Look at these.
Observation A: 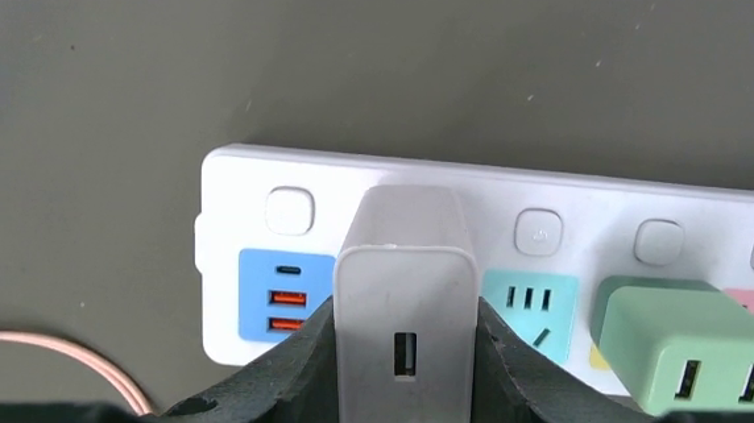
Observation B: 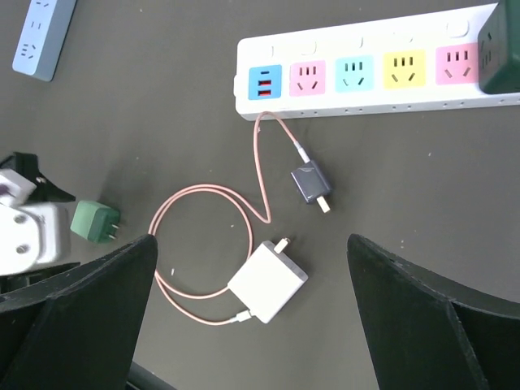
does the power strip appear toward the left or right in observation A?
right
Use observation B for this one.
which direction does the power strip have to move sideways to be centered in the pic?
left
